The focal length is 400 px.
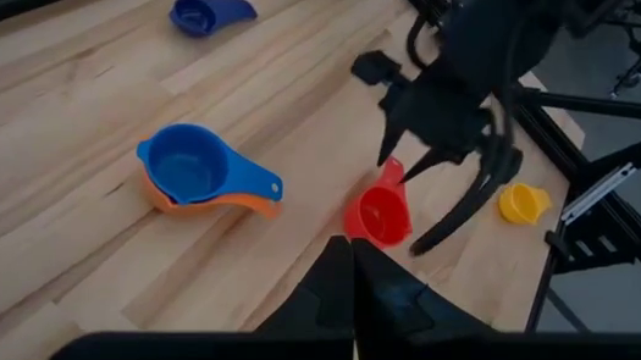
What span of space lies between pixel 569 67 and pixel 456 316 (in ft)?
11.79

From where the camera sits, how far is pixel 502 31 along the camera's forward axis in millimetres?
279

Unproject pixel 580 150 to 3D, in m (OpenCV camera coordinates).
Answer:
(0.549, -0.062, 0.834)

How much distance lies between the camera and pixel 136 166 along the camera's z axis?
40.5cm

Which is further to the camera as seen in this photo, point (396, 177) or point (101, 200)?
point (396, 177)

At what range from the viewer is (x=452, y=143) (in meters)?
0.35

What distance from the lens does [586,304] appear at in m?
2.12

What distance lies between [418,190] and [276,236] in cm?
24.0

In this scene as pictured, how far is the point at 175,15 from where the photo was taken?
0.47m

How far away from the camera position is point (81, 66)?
417mm

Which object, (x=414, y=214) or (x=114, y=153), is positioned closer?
(x=114, y=153)

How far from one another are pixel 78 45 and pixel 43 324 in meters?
0.29

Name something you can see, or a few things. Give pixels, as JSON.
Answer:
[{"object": "orange cup", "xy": [211, 203]}]

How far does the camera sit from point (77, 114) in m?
0.40

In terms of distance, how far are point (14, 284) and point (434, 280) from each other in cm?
46.5

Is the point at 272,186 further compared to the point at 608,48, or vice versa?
the point at 608,48

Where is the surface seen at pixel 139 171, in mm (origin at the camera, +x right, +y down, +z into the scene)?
(-186, -9, 405)

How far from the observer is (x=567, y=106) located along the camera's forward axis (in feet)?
2.38
